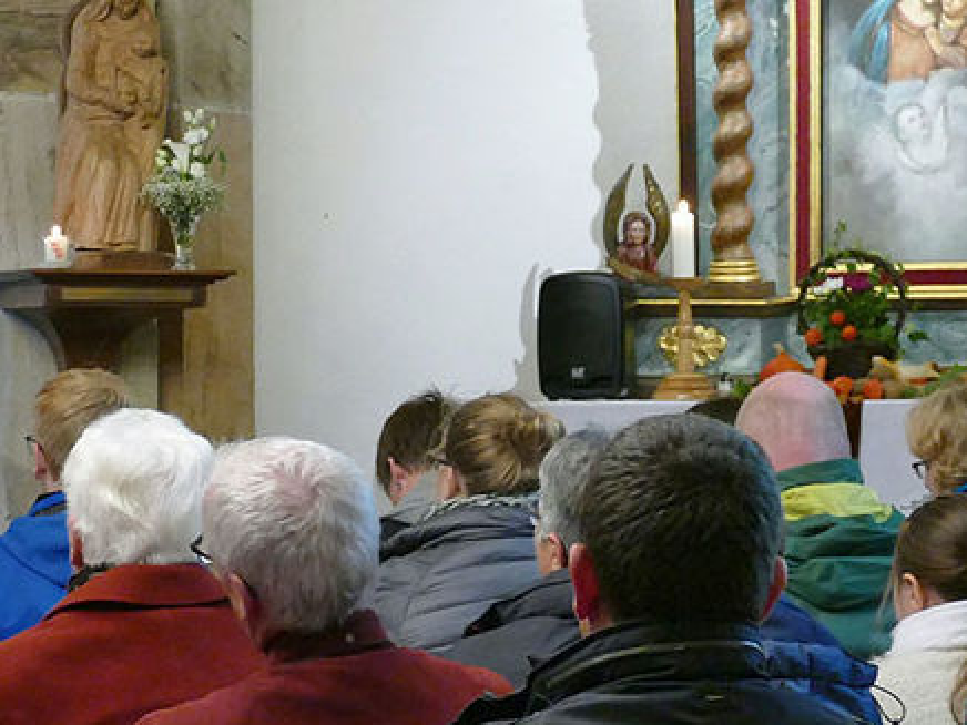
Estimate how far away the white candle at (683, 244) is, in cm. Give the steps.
Opposite edges: (682, 198), (682, 280)
True size ≈ 27.0 cm
Apparent size = 280 - 198 = 82 px
Focal length ≈ 2790 px
Distance from the camera = focal length × true size / apparent size = 2790 × 27.0 / 82 = 918.7 cm
